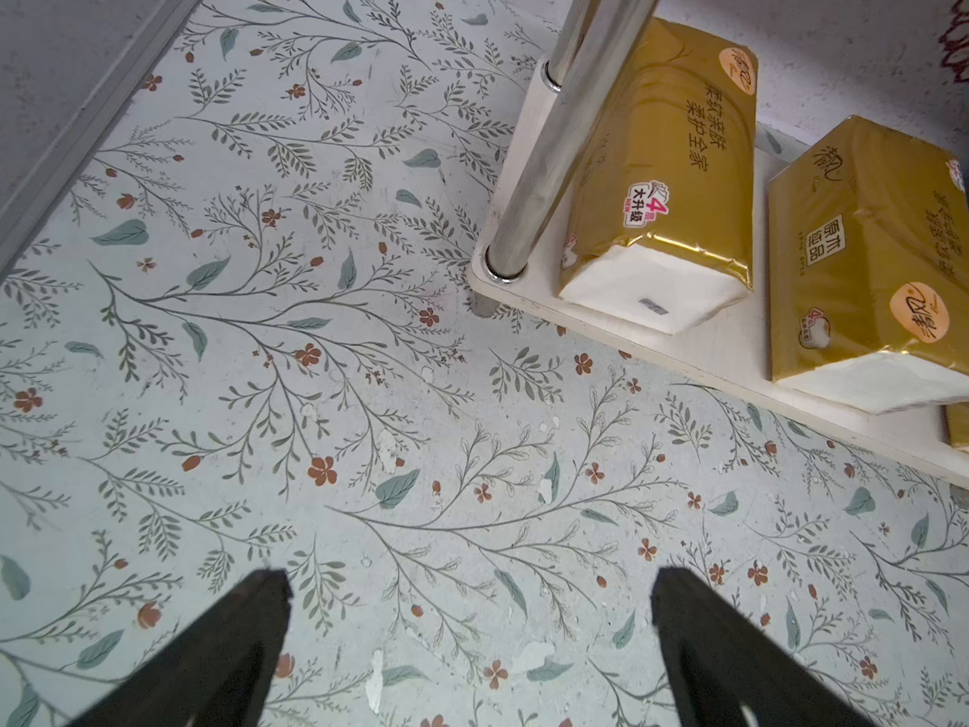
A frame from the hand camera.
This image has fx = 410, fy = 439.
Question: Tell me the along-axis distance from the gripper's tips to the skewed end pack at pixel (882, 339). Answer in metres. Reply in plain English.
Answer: The approach-axis offset between the TCP and the skewed end pack at pixel (882, 339) is 0.131 metres.

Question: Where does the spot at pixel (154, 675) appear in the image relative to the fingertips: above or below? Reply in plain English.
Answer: In the image, the spot at pixel (154, 675) is below the fingertips.

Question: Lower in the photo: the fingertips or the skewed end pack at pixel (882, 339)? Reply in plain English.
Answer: In the photo, the fingertips appear lower than the skewed end pack at pixel (882, 339).

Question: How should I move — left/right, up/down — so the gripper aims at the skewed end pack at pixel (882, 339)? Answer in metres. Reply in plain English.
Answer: Aligning the claw with the skewed end pack at pixel (882, 339) in the gripper's frame takes 0.210 metres to the right and 0.001 metres up.

